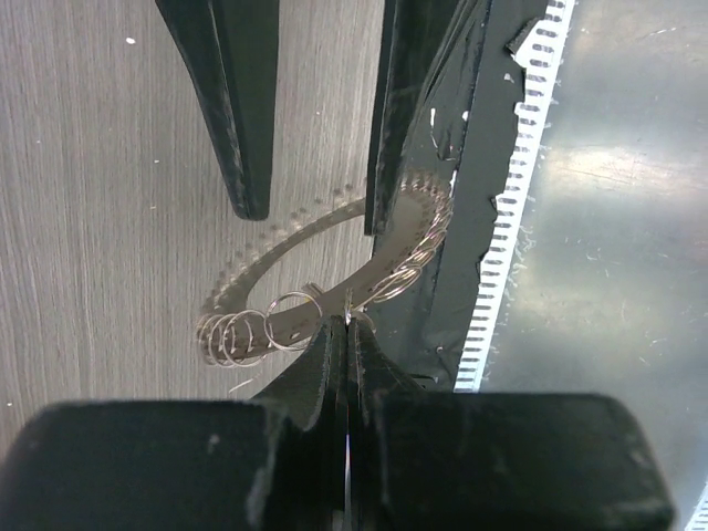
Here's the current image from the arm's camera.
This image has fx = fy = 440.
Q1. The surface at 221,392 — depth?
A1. 38.2 centimetres

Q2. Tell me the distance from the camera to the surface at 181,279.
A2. 34.6 centimetres

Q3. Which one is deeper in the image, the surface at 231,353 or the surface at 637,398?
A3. the surface at 637,398

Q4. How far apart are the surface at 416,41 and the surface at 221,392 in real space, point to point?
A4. 36.3 centimetres

